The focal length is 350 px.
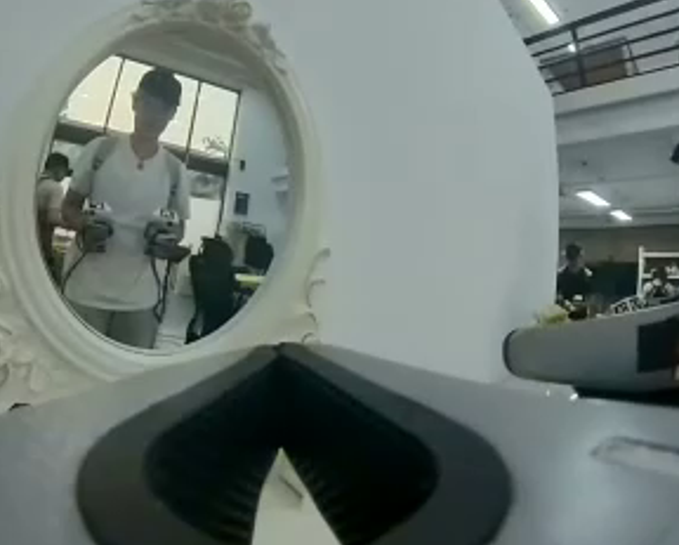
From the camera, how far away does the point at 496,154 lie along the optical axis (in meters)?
1.191

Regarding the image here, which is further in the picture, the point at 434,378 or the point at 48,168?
the point at 48,168

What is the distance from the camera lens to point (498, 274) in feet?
4.091

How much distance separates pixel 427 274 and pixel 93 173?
32.11 inches

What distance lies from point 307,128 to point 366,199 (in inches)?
8.59

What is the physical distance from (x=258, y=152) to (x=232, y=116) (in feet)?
0.283

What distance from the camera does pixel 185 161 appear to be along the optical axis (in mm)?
570

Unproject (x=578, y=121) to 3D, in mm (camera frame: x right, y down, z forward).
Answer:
(2321, -1270, 2959)

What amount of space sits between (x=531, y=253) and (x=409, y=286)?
809 mm

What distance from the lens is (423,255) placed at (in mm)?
947

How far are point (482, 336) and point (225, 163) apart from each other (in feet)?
3.280

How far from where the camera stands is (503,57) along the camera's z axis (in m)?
1.249

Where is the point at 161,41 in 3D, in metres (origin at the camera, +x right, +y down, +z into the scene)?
(-0.304, -0.395, 0.479)

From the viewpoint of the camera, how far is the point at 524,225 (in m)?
1.379

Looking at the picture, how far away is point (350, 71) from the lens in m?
0.718

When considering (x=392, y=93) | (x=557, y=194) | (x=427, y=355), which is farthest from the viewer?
(x=557, y=194)

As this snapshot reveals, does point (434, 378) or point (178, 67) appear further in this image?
point (178, 67)

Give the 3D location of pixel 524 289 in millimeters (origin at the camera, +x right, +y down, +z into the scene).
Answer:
(732, 88, 1416)

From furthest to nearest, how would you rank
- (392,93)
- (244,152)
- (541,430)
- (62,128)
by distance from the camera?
(392,93), (244,152), (62,128), (541,430)

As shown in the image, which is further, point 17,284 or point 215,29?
point 215,29

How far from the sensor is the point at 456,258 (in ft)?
3.457

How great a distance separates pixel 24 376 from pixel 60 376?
5.4cm

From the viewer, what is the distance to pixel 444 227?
0.997m
